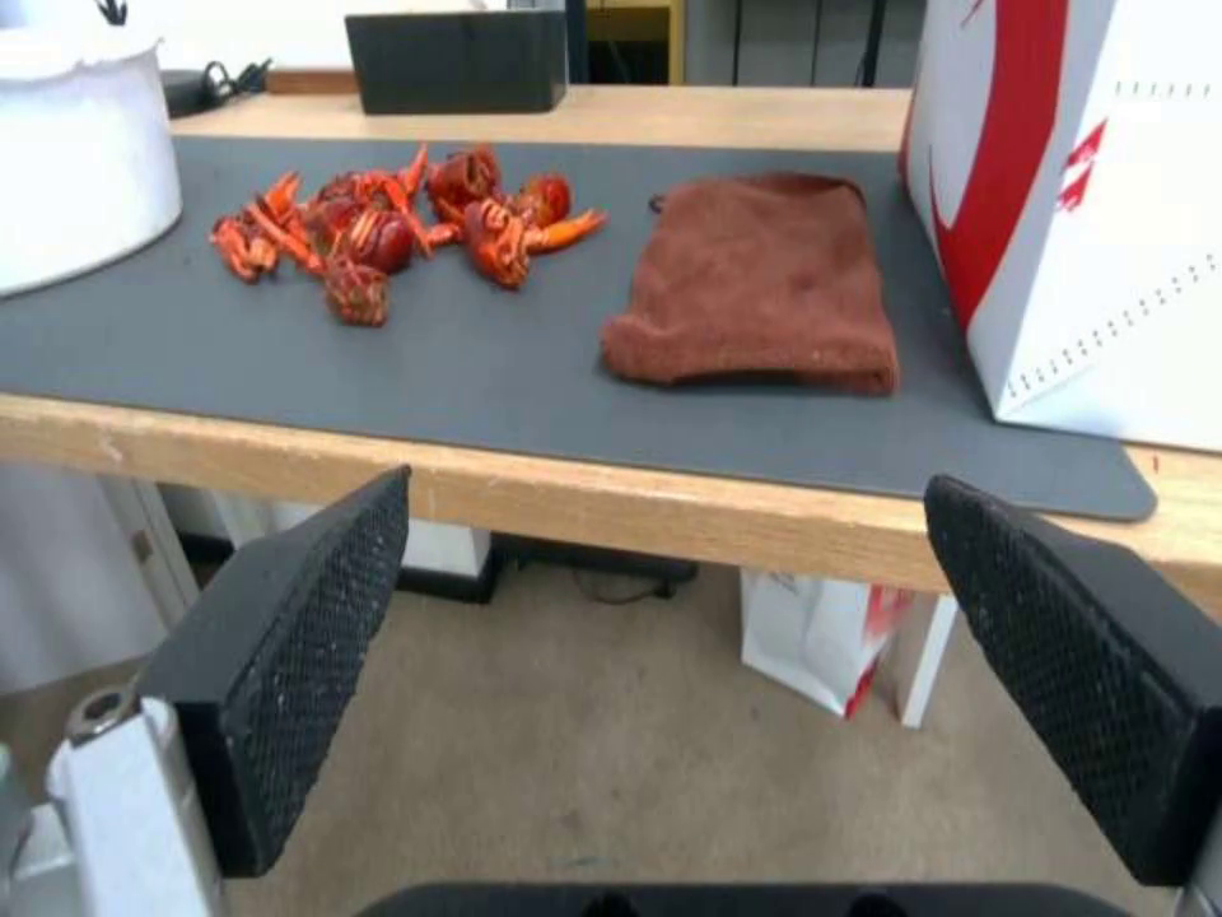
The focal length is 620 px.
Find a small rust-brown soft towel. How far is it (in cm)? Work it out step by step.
Location: (758, 271)
Opposite edges: (636, 274), (880, 286)
Apparent span = sqrt((880 - 636)**2 + (286 - 274)**2) = 244 px
Real span ~ 12.6 cm
Distance = focal length * real span / apparent span = 620 * 12.6 / 244 = 32.0 cm
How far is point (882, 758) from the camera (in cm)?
107.4
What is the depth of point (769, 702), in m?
1.153
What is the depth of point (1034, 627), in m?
0.092
